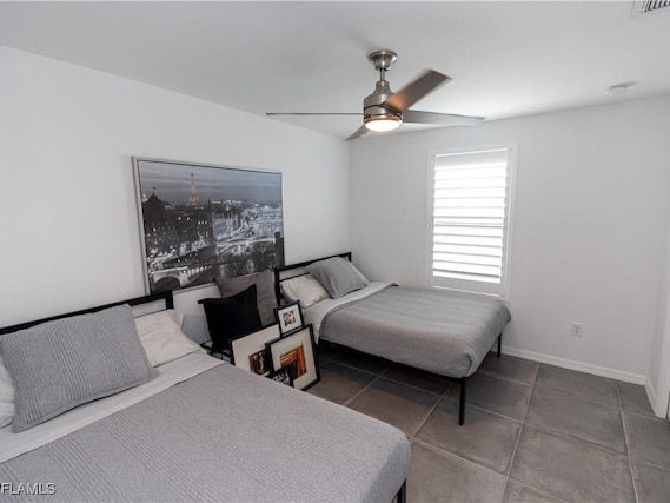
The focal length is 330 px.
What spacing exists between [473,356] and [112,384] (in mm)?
2207

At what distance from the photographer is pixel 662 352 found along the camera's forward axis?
229 centimetres

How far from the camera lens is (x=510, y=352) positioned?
3.37m

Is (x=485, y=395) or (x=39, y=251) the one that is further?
(x=485, y=395)

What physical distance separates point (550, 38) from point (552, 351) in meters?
2.78

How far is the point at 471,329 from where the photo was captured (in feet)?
8.34

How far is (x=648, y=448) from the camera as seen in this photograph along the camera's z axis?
2.01 metres

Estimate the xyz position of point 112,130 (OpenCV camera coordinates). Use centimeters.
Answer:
(-143, -78, 219)

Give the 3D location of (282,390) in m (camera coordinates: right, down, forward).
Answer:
(-0.28, 0.76, 1.80)

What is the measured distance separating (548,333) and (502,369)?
0.59m

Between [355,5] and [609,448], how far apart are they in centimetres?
293

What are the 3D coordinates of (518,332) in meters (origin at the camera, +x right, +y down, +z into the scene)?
(1.90, 0.84, 3.29)

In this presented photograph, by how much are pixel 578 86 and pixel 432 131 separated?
4.78ft

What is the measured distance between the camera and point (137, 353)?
6.19 ft

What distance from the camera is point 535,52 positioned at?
176cm

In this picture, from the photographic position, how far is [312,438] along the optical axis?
141cm

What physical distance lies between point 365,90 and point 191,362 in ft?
7.13

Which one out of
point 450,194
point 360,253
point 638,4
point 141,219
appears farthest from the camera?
point 360,253

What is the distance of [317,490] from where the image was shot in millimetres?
1155

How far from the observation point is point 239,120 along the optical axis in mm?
2915

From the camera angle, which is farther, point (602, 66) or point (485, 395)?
point (485, 395)

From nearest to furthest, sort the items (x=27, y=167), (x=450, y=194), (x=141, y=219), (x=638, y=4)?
(x=638, y=4), (x=27, y=167), (x=141, y=219), (x=450, y=194)

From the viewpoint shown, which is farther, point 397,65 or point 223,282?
point 223,282
